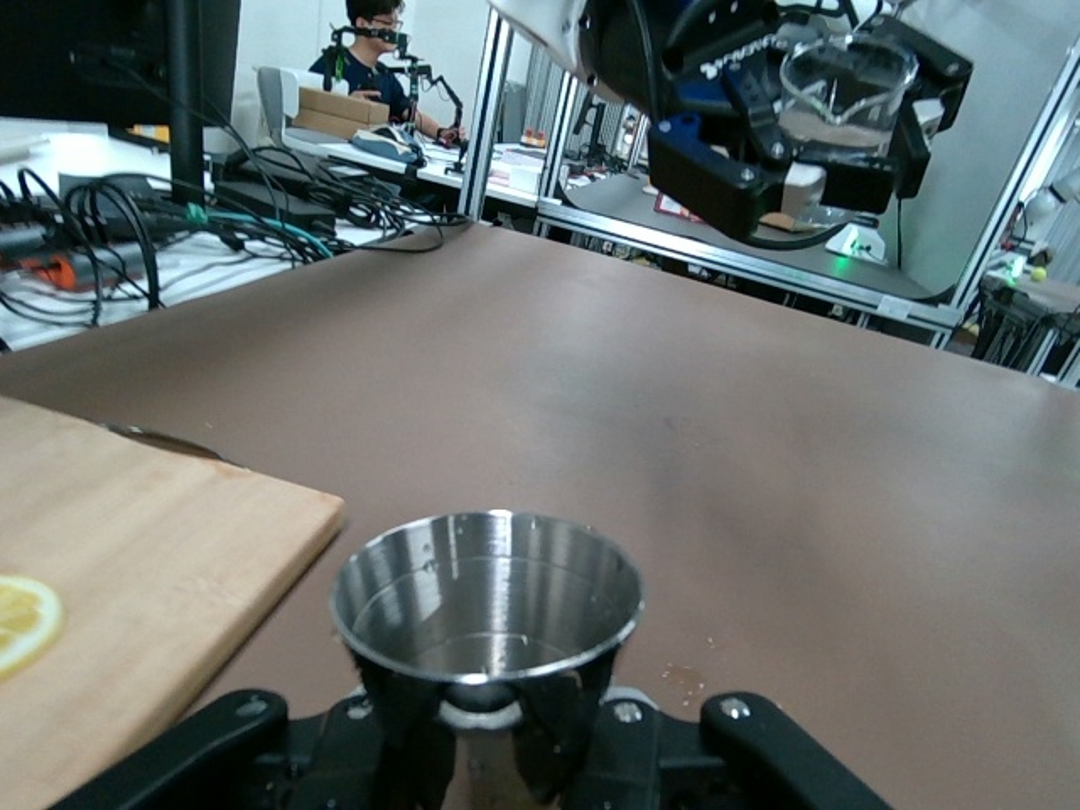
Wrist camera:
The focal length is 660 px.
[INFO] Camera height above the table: 242 millimetres
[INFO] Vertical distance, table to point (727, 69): 278 millimetres
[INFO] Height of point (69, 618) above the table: 19 millimetres
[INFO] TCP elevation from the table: 117 millimetres
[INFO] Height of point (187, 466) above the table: 18 millimetres
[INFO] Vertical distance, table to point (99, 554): 18 millimetres
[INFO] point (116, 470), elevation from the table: 19 millimetres
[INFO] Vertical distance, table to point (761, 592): 0 millimetres
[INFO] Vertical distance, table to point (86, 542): 18 millimetres
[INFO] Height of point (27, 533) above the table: 18 millimetres
